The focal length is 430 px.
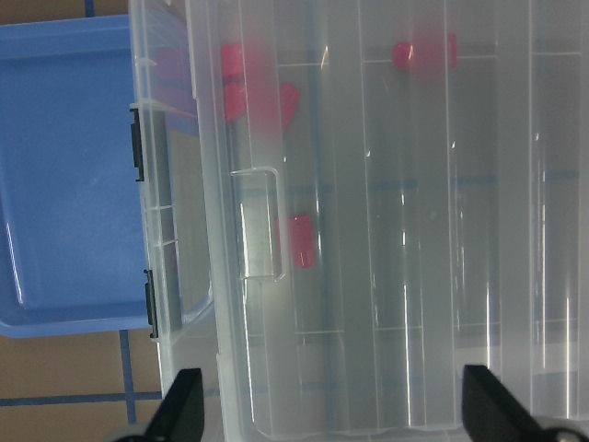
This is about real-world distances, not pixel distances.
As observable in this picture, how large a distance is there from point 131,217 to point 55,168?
0.333ft

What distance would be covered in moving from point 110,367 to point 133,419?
0.235 feet

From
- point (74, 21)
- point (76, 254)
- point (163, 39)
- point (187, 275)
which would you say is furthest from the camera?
point (76, 254)

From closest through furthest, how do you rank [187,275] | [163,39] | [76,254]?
[163,39] < [187,275] < [76,254]

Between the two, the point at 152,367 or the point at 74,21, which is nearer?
the point at 74,21

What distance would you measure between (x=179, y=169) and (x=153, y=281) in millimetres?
96

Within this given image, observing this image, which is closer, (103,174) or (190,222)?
(190,222)

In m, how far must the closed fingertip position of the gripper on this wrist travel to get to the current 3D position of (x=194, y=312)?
0.254

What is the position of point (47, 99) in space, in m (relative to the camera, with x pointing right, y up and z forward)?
(-0.280, 0.138, 0.478)

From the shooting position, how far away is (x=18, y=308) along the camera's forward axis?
49.9 centimetres

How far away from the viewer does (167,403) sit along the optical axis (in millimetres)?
122

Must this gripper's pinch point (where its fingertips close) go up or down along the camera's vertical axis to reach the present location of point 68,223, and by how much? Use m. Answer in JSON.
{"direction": "up", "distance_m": 0.057}

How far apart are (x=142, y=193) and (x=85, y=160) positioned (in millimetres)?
211

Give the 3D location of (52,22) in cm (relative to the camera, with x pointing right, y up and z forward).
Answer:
(-26.3, 21.6, 45.8)

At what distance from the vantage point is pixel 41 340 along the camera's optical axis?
0.511m

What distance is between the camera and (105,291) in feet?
1.651

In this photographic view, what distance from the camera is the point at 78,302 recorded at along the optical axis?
505 millimetres

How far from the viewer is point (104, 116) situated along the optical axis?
481 millimetres

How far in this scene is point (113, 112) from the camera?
18.92 inches

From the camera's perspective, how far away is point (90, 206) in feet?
1.613

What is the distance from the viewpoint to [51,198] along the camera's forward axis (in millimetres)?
491

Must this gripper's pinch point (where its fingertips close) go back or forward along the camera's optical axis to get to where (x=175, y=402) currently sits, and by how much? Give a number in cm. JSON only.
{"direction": "back", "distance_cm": 3.9}

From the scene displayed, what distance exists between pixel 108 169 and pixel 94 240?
3.32 inches

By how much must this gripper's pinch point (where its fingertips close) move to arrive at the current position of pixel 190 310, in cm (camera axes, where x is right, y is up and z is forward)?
(-10.7, -2.1, 22.2)

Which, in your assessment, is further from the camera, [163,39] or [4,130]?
[4,130]

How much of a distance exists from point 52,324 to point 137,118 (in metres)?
0.303

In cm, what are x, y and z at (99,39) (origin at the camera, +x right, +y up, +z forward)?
(-21.4, 20.0, 46.3)
